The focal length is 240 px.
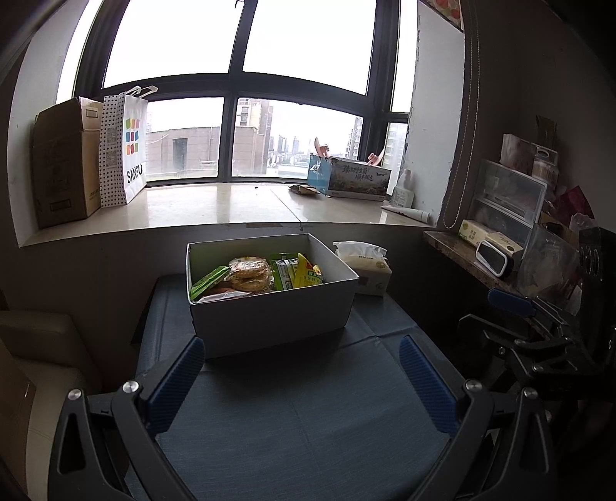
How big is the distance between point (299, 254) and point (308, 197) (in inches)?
19.37

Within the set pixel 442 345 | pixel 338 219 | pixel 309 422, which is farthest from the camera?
pixel 442 345

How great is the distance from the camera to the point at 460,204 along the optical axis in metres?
0.756

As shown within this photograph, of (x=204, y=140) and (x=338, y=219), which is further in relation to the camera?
(x=204, y=140)

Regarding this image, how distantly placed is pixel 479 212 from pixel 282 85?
3.366 ft

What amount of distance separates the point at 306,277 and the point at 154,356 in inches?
12.60

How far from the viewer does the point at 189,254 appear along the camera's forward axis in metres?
0.460

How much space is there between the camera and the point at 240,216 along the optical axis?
0.598m

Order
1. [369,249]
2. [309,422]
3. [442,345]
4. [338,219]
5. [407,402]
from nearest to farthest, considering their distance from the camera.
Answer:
[309,422] → [407,402] → [369,249] → [338,219] → [442,345]

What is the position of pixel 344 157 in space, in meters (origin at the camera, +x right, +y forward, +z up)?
(0.219, 1.155, 0.586)

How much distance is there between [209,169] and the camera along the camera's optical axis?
0.975 m

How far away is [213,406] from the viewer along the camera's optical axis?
28.5 centimetres

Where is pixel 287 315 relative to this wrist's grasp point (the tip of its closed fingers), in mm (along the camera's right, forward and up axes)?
(-27, 255, -46)

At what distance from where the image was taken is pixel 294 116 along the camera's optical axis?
0.970 meters

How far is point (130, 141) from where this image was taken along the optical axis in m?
0.602

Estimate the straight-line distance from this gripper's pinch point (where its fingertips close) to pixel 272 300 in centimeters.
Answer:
23.0

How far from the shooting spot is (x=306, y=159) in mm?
1108

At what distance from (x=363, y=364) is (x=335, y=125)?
3.668ft

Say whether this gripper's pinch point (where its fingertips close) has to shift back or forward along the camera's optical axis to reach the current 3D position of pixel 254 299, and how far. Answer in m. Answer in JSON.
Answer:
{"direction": "forward", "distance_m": 0.210}

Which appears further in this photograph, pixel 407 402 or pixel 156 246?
pixel 156 246

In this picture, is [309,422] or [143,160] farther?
[143,160]

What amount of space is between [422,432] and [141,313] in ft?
2.409

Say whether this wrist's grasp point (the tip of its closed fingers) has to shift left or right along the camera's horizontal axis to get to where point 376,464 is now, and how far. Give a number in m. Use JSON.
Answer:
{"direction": "right", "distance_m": 0.100}

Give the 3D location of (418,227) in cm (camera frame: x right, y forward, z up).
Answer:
(41.0, 76.7, 14.2)

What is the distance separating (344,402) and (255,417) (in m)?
0.137

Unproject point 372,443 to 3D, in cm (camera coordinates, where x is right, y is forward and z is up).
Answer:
(9.7, 25.9, -25.1)

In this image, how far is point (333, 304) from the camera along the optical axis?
422mm
